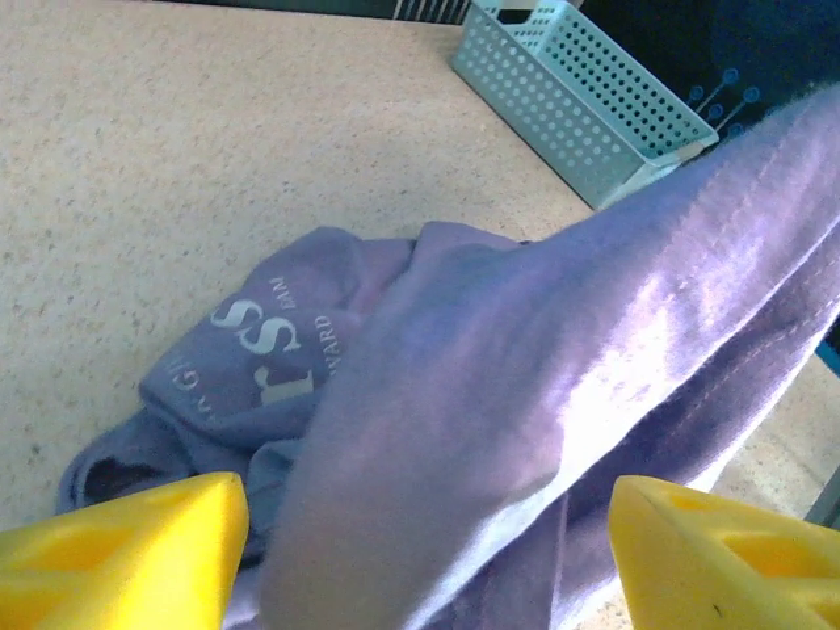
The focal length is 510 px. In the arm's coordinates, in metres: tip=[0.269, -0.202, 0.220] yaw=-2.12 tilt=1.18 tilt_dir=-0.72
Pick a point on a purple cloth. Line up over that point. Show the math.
Purple cloth: pixel (660, 282)
Where the gripper would land: below the picture
Gap right in the picture ~ 0.028 m
Gap up in the picture ~ 0.030 m
Picture right, in the arm's axes = (cos(yaw), sin(yaw)) = (cos(-2.12), sin(-2.12)) = (-0.522, -0.853)
Picture up, in the arm's axes = (-sin(yaw), cos(yaw)) = (0.853, -0.522)
Move = gap right * picture right + gap up * picture up = 0.028 * (-0.522, -0.853) + 0.030 * (0.853, -0.522) = (0.011, -0.040) m
Goal = tip + move = (0.269, -0.202) + (0.011, -0.040) = (0.280, -0.242) m
Distance to move = sqrt(0.011**2 + (-0.040)**2) = 0.041 m
Lined up already (within 0.02 m)? 0.041 >= 0.02, so no
